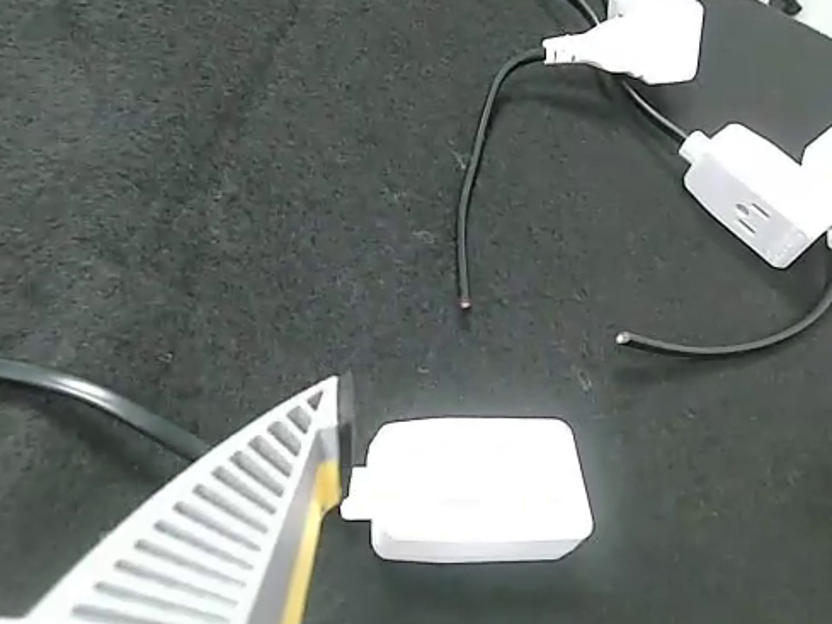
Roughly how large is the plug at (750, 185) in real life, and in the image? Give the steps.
Real size ≈ 5.5 cm
Endpoints: (691, 134), (813, 239)
Size in the image = sqrt((813 - 691)^2 + (239 - 134)^2) = 161 px
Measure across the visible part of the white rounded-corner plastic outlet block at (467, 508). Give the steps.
Real size ≈ 3.3 cm
Endpoints: (467, 419), (467, 561)
Size in the image = 561 - 419 = 142 px
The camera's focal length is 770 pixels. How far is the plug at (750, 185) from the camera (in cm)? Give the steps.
Distance from the camera = focal length * real size / size in the image = 770 * 5.5 / 161 = 26.3 cm
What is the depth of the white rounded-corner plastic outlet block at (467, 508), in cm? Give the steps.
Distance from the camera = focal length * real size / size in the image = 770 * 3.3 / 142 = 17.9 cm
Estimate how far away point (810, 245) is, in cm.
29.4
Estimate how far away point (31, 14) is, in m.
0.24
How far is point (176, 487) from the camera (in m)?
0.10
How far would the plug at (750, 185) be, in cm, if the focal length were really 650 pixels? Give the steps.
Distance from the camera = focal length * real size / size in the image = 650 * 5.5 / 161 = 22.2 cm
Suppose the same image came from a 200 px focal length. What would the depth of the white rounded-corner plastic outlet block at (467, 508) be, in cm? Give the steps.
Distance from the camera = focal length * real size / size in the image = 200 * 3.3 / 142 = 4.6 cm
